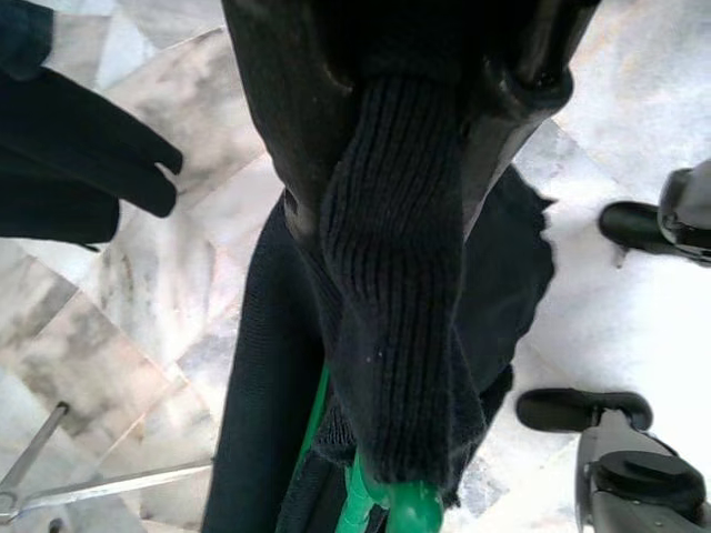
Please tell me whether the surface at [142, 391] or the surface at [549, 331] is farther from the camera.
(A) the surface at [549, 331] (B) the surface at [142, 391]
B
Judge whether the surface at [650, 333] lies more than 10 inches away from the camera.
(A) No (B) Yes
B
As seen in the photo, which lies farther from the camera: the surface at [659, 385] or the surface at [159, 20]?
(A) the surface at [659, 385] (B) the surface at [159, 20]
B
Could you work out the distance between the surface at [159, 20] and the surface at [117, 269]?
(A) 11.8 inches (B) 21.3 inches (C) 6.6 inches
B
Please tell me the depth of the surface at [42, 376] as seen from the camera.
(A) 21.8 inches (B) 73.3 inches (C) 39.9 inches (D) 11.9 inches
C
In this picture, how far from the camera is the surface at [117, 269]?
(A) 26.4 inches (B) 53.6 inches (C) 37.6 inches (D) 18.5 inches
C
